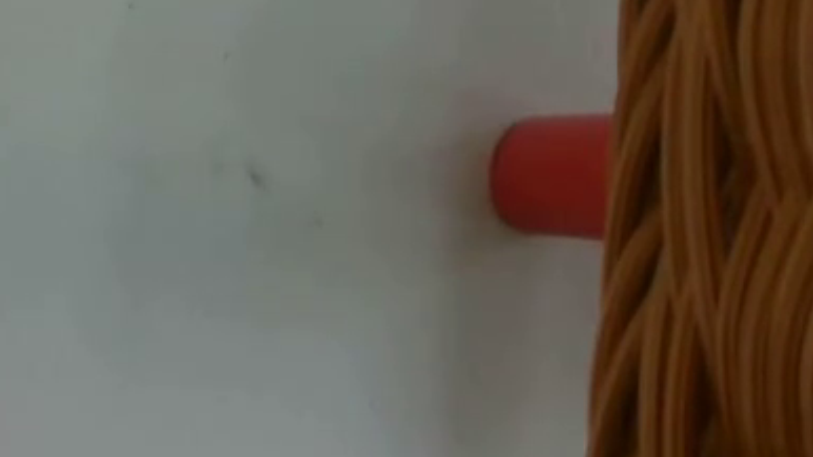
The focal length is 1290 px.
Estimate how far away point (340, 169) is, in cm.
29.0
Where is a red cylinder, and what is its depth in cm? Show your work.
Position in the image: (552, 161)
Edge pixels: (547, 231), (551, 118)
Apparent size = sqrt((551 - 547)^2 + (231 - 118)^2) = 113 px
Actual size ≈ 2.7 cm
Depth = focal length * actual size / apparent size = 1290 * 2.7 / 113 = 30.8 cm
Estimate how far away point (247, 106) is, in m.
0.28
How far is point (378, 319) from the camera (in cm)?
29.5
